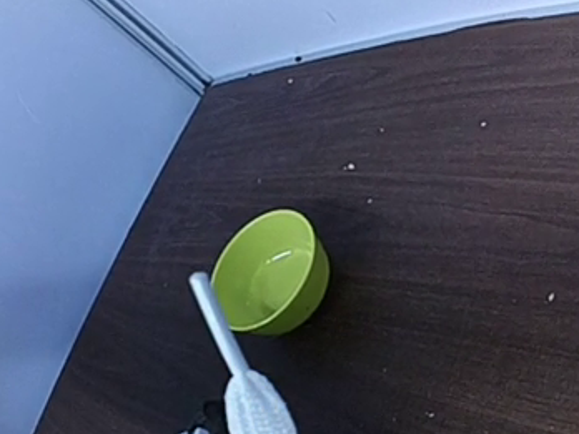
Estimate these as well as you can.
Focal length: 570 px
**Which of the two, the surface at (x=405, y=113) or the surface at (x=67, y=19), is further from the camera?**
surface at (x=67, y=19)

**Checking: how far is the surface at (x=403, y=429) from my camera right now? I need it in inches. Round it. Just the number.**
14

**Of the surface at (x=232, y=276) and the surface at (x=413, y=263), which lies nearer to the camera?**
surface at (x=413, y=263)

**At what distance from the camera does the surface at (x=529, y=168) appear? I need it in inches. Round it. Just the number.**
16

**Camera distance of the surface at (x=390, y=386)? I need it in inches. Round it. Just the number.**
15

**how far away is the surface at (x=390, y=386) from the surface at (x=232, y=276)
I need it in inches. Round it. Just the number.**
7

